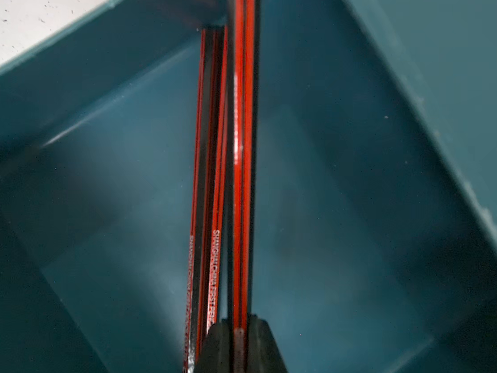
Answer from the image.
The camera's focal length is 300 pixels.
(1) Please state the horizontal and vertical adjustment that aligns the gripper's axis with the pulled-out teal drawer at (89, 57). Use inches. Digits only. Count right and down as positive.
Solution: [-1.8, -2.9]
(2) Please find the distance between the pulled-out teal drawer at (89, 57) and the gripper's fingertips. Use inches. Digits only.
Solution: 3.7
